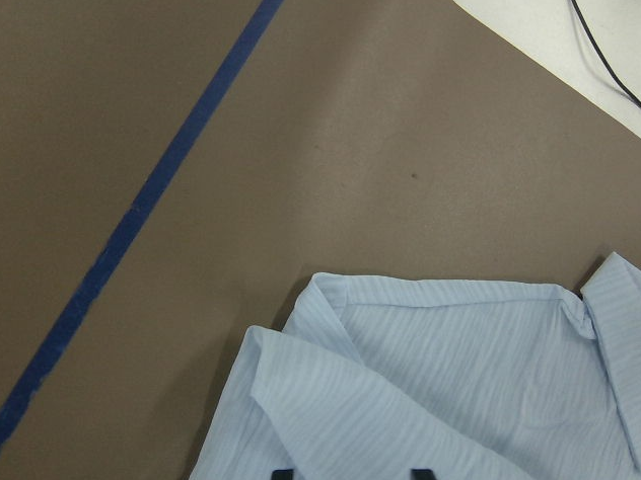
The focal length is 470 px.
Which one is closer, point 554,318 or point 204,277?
point 204,277

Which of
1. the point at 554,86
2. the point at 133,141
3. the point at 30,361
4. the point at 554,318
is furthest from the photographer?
the point at 554,86

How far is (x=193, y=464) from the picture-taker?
0.227 metres

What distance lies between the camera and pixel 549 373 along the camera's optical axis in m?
0.285

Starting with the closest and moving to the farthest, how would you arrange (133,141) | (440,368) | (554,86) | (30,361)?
(30,361)
(133,141)
(440,368)
(554,86)

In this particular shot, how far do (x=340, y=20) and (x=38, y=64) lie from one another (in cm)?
16.3

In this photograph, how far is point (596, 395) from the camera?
29.2 centimetres

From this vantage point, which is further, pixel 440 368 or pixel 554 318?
pixel 554 318

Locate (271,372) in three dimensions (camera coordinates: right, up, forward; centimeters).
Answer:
(-2.4, -6.5, 23.1)

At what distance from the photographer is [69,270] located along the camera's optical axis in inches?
8.75

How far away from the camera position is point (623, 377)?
11.68 inches

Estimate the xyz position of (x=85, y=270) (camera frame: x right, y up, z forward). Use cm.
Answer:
(-11.2, -1.5, 22.4)

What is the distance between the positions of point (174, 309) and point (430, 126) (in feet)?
0.594

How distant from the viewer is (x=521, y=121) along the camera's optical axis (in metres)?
0.305

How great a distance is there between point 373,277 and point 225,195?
0.301 ft

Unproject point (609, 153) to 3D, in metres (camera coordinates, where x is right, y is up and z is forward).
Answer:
(0.197, 0.059, 0.321)

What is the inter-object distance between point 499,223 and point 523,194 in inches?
1.06

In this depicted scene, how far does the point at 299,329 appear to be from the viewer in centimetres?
24.3

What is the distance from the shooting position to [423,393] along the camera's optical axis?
0.863 ft

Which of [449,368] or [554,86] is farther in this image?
[554,86]

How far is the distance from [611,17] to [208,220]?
18.82 inches

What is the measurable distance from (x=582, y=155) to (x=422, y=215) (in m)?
0.128

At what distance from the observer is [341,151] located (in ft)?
0.880
